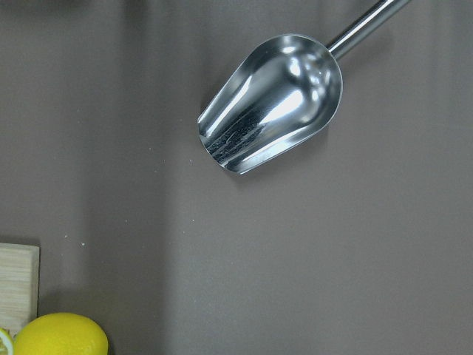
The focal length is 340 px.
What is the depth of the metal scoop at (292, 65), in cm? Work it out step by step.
Real span ≈ 8.8 cm
Edge pixels: (264, 43), (339, 102)
Span in pixels = √((339 - 264)² + (102 - 43)²) = 95 px
Depth = focal length · real span / span in pixels = 340 · 8.8 / 95 = 31.5 cm
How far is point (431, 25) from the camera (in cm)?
35.7
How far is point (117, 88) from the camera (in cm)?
35.2
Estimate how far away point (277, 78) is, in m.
0.329
